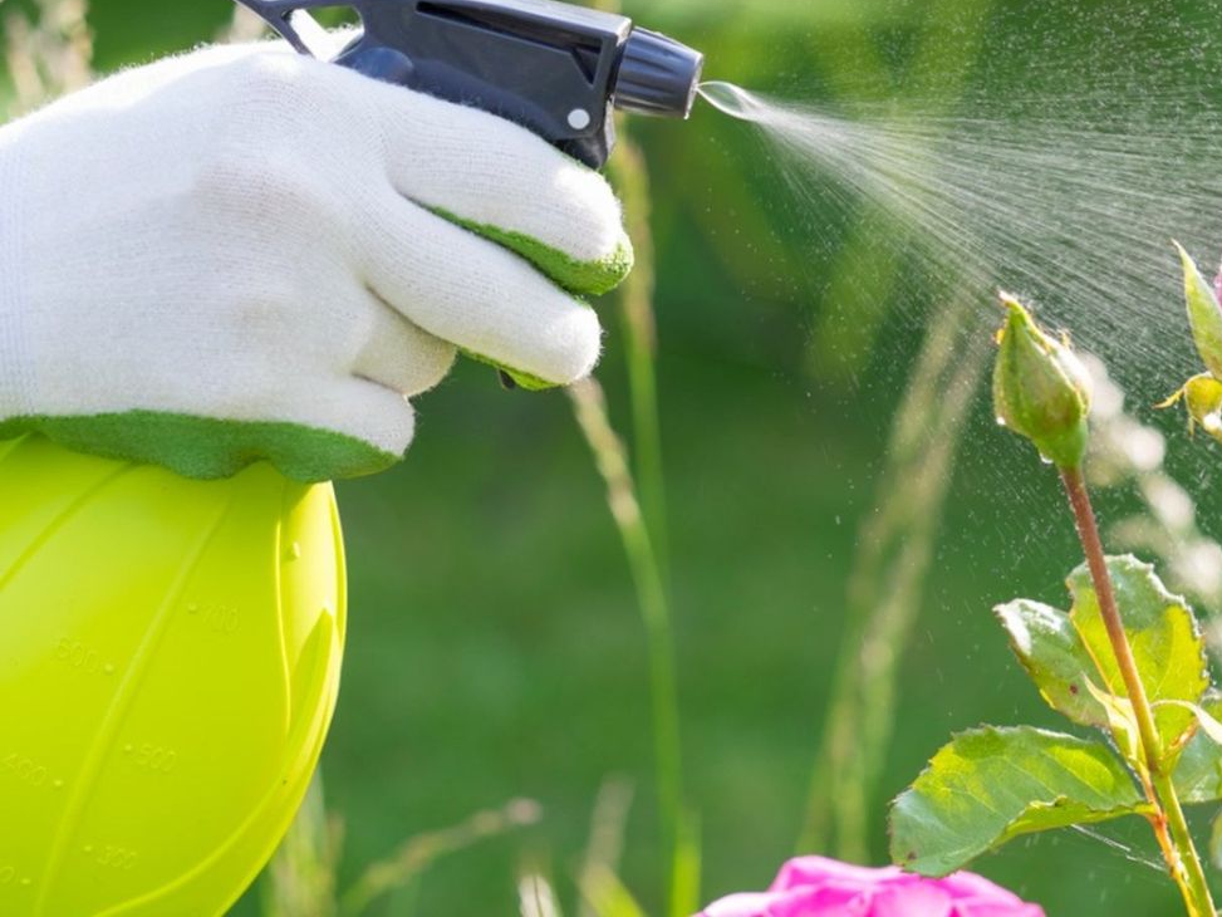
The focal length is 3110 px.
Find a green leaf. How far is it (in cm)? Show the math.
Pixel: (1005, 794)
Edges: (889, 825), (1120, 765)
Size in pixels = √((1120 - 889)² + (825 - 765)²) = 239 px
Physical size ≈ 4.9 cm
Distance from the camera = focal length × physical size / size in pixels = 3110 × 4.9 / 239 = 63.8 cm
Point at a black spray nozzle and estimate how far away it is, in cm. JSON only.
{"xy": [492, 49], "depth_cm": 71.4}
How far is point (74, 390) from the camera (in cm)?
70.5
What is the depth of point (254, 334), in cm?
69.2
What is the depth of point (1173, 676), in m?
0.661
